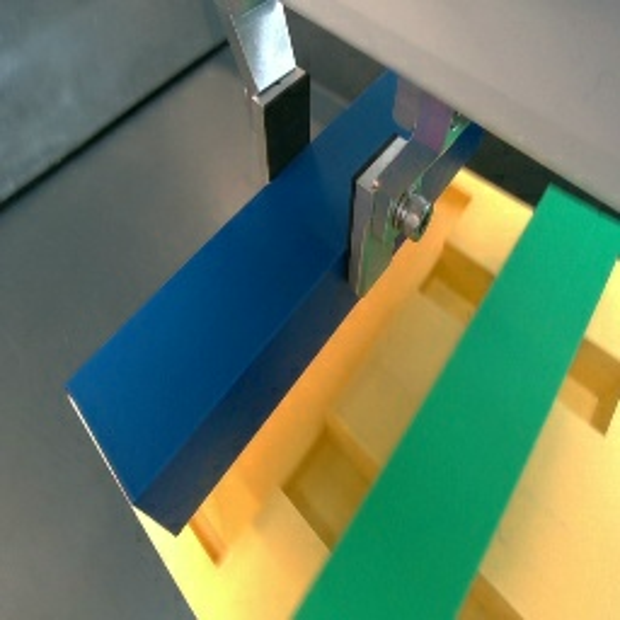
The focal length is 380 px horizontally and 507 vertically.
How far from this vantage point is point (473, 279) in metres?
0.21

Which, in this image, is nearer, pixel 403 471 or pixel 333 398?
pixel 403 471

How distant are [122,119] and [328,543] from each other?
0.36m

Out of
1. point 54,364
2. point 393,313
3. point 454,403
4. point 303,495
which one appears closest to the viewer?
point 454,403

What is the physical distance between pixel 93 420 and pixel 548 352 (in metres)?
0.17

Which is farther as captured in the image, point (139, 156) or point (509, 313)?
point (139, 156)

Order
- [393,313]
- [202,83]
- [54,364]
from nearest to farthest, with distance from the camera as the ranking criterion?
[393,313] → [54,364] → [202,83]

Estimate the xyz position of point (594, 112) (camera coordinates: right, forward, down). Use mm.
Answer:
(43, 55, -22)

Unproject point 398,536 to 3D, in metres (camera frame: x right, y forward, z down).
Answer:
(0.031, 0.123, 0.056)

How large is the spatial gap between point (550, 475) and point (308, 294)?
116mm

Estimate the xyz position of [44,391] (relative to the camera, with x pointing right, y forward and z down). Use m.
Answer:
(-0.172, 0.249, 0.041)

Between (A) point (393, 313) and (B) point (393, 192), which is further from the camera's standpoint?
(A) point (393, 313)

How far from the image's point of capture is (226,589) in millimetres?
143

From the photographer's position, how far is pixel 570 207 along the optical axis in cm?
18.1

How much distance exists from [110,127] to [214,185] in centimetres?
13.8

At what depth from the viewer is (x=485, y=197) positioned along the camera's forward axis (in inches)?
8.90

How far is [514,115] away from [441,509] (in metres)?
0.10

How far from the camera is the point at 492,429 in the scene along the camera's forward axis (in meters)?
0.14

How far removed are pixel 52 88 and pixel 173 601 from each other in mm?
353

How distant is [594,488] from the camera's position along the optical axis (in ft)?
0.49

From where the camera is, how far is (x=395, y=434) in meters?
0.17

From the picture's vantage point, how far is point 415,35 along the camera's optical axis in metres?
0.07

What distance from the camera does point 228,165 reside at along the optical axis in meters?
0.34
